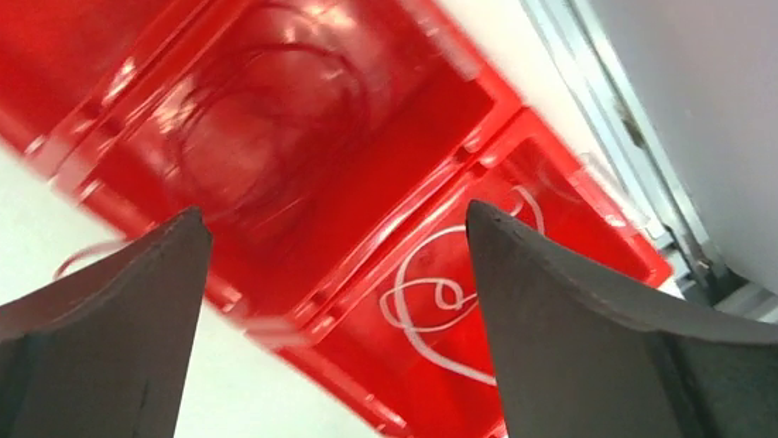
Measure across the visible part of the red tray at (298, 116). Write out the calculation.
True size ≈ 11.6 cm
Edges: (189, 30), (389, 231)
Size in the image = √((389 - 189)² + (231 - 30)²) = 284 px
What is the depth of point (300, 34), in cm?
28.3
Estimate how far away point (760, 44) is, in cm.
25.4
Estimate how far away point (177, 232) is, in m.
0.121
